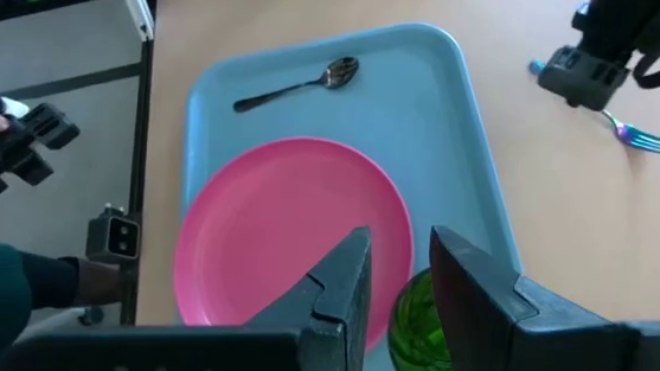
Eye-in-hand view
The vertical direction in the picture that takes the fork seen at (636, 138) to the spoon seen at (339, 72) is up.
The horizontal direction the tray seen at (402, 114) must move in the image to reach the fork seen at (636, 138) is right.
The side of the image the fork seen at (636, 138) must move toward to reach the spoon seen at (339, 72) is the left.
